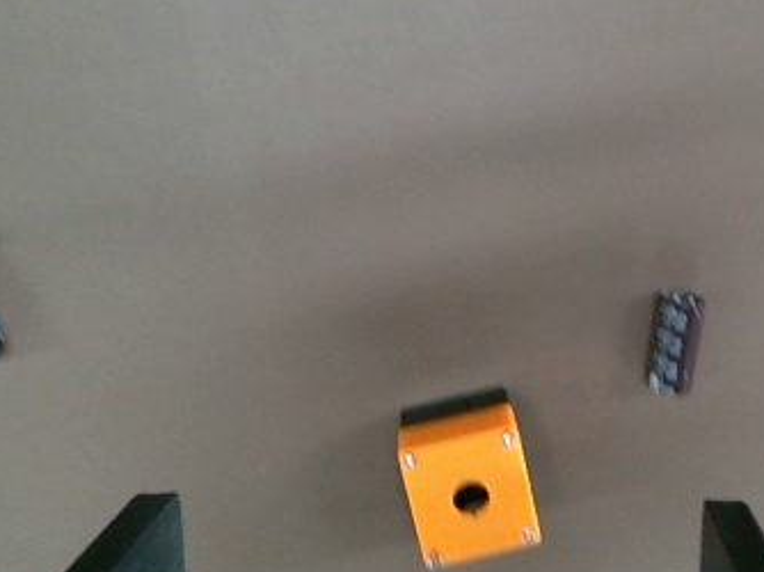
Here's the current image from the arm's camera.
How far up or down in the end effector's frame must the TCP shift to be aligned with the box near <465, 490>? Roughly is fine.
down by 16 centimetres
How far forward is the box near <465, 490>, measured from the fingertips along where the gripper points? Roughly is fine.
~36 centimetres
